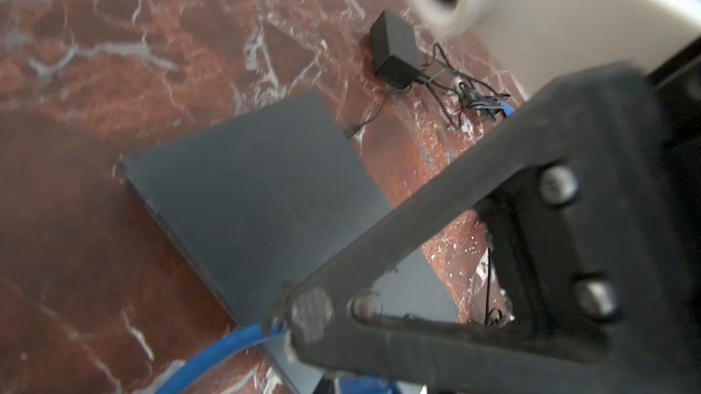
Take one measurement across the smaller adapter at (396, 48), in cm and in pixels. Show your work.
Physical span ≈ 4.0 cm
Endpoints: (371, 52), (416, 46)
Apparent span = √((416 - 371)² + (52 - 46)²) = 45 px
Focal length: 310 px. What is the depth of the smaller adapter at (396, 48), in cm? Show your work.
Depth = focal length · physical span / apparent span = 310 · 4.0 / 45 = 27.6 cm
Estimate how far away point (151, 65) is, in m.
0.153
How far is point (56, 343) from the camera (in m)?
0.104
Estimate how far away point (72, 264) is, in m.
0.113
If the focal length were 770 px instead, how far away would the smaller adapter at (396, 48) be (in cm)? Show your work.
Depth = focal length · physical span / apparent span = 770 · 4.0 / 45 = 68.4 cm
